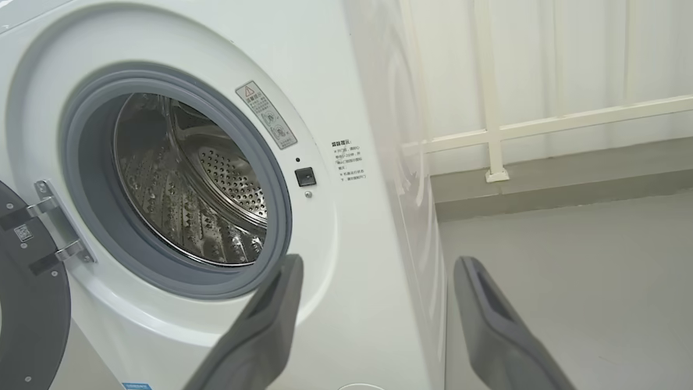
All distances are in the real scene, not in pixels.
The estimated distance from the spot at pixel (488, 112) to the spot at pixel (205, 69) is 90.7 cm.
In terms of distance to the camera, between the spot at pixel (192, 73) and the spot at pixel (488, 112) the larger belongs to the spot at pixel (488, 112).
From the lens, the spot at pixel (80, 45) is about 44.9 cm away.
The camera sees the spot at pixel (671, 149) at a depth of 111.7 cm.
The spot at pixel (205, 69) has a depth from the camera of 42.5 cm.
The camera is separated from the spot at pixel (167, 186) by 71.7 cm.
